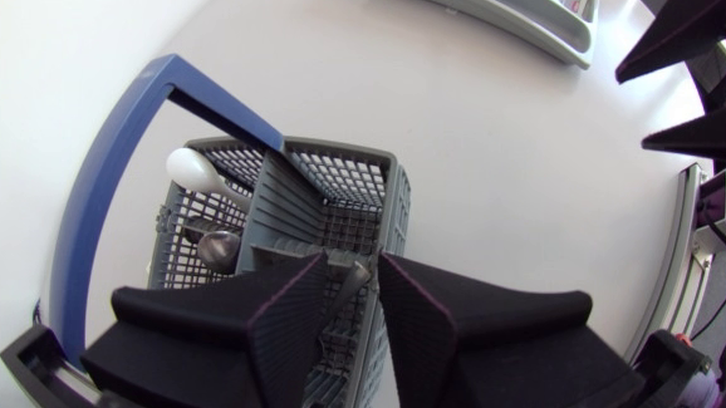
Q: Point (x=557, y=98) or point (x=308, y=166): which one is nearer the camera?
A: Closer: point (x=308, y=166)
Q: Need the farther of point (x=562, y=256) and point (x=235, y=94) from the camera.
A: Point (x=235, y=94).
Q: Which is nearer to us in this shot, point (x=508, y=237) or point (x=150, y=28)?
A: Point (x=508, y=237) is closest.
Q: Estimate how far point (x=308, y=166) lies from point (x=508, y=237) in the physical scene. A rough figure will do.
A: About 18 centimetres, straight-line.
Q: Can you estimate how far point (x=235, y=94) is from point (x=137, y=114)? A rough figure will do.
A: Around 31 centimetres.
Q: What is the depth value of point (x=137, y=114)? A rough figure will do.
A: It's roughly 6 centimetres from the lens.
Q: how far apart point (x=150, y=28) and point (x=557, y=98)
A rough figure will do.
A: Somewhere around 71 centimetres.
